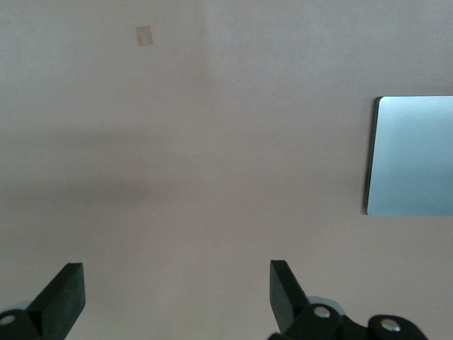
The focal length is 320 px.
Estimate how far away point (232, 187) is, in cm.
55.6
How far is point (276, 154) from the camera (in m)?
0.541
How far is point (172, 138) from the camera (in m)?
0.538
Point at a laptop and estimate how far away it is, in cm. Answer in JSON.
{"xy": [411, 171], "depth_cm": 53.8}
